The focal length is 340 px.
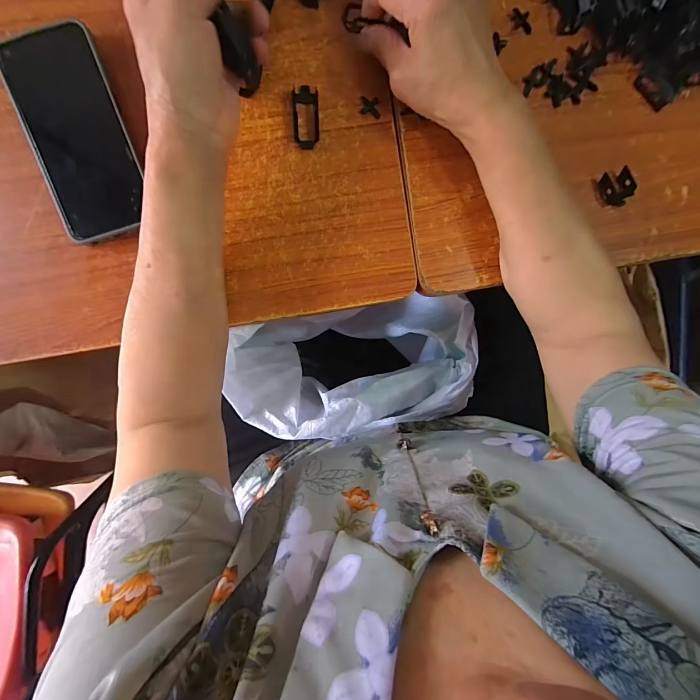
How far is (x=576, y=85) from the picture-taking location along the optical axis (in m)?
0.310

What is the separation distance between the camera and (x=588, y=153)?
321mm

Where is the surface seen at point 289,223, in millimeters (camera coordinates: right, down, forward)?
(-55, -114, 303)

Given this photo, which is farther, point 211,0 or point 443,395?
point 443,395

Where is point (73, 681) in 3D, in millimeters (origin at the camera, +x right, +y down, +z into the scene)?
(-118, 142, 143)

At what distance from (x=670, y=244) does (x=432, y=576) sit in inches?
15.35

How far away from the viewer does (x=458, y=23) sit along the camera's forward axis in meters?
0.230

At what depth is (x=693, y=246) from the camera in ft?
1.108

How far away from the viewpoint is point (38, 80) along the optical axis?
0.273m

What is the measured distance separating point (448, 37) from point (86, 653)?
404 millimetres

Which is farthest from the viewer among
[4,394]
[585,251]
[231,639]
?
[4,394]

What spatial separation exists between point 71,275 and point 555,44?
19.06 inches

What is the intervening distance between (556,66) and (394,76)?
0.170 metres

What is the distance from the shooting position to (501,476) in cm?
24.2

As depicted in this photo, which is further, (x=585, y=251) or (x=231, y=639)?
(x=585, y=251)

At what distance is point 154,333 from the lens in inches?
9.82

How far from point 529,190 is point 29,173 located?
413 millimetres

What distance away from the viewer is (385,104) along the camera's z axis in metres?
0.300

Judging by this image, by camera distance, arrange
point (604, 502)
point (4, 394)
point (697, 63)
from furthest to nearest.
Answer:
point (4, 394), point (697, 63), point (604, 502)

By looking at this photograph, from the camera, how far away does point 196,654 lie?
147 mm

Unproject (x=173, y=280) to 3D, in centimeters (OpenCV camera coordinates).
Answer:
(-12.9, -5.0, 24.5)

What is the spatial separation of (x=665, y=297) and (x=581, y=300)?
61.6 cm

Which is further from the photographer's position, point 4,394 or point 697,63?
point 4,394
